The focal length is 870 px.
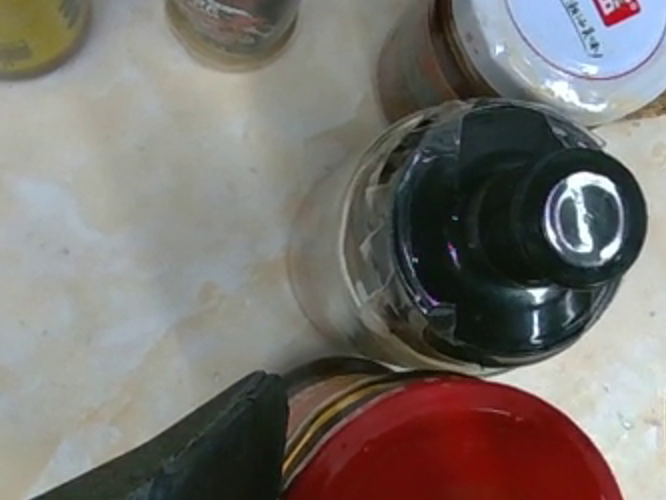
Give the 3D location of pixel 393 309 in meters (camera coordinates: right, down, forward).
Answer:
(0.013, 0.012, 0.182)

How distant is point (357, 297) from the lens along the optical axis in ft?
0.648

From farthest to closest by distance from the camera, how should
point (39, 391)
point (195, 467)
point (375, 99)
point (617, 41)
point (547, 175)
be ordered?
point (375, 99) > point (39, 391) > point (617, 41) > point (547, 175) > point (195, 467)

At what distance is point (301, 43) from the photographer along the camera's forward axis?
0.285 m

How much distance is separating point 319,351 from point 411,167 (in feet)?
0.378

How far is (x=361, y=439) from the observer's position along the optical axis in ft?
0.459

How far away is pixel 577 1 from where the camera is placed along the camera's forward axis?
197mm

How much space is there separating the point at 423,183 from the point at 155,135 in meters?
0.127

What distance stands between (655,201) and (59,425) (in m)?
0.211

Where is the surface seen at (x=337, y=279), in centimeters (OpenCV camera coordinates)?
(0.2, 0.7, 21.5)

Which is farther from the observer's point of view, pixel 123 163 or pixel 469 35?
pixel 123 163

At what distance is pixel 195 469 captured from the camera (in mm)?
104

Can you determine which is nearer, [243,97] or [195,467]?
[195,467]

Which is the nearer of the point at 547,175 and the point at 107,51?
the point at 547,175

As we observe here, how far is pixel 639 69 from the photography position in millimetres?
198

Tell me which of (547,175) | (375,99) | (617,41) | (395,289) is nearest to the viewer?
(547,175)

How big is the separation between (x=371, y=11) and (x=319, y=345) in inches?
4.37

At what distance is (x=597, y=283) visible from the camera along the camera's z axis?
14.8cm

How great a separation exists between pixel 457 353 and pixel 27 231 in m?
0.146

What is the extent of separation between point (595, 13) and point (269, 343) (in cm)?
14.0

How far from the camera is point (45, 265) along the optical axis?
0.874ft

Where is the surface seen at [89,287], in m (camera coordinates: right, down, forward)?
(-0.070, 0.011, 0.268)

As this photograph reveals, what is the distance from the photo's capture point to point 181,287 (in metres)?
0.272
